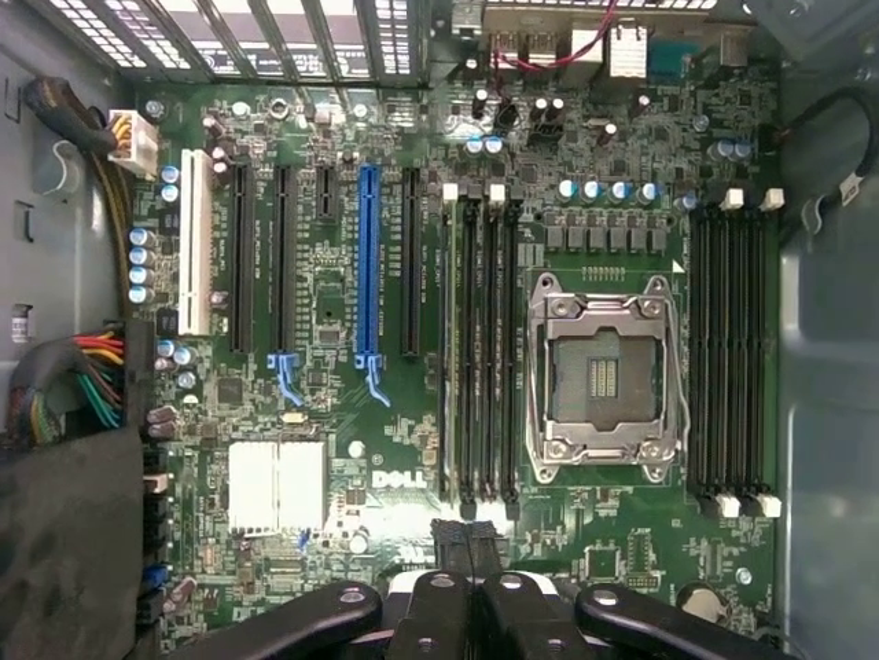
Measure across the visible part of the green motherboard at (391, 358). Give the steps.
True span ≈ 26.3 cm
Edge pixels: (157, 365), (696, 350)
Apparent span = √((696 - 157)² + (365 - 350)²) = 539 px
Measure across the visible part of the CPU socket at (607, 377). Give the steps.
True span ≈ 8.3 cm
Edge pixels: (607, 294), (607, 464)
Apparent span = 464 - 294 = 170 px
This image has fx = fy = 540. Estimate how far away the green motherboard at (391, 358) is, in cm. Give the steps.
Distance from the camera = focal length · true span / apparent span = 540 · 26.3 / 539 = 26.3 cm
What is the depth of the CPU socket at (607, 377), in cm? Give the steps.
Distance from the camera = focal length · true span / apparent span = 540 · 8.3 / 170 = 26.4 cm
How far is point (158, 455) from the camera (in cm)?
25.6
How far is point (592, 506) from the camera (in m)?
0.27
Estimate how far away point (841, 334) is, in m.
0.24
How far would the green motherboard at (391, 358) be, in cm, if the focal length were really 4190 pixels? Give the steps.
Distance from the camera = focal length · true span / apparent span = 4190 · 26.3 / 539 = 204.4 cm
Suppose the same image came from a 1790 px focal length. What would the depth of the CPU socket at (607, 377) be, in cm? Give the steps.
Distance from the camera = focal length · true span / apparent span = 1790 · 8.3 / 170 = 87.4 cm
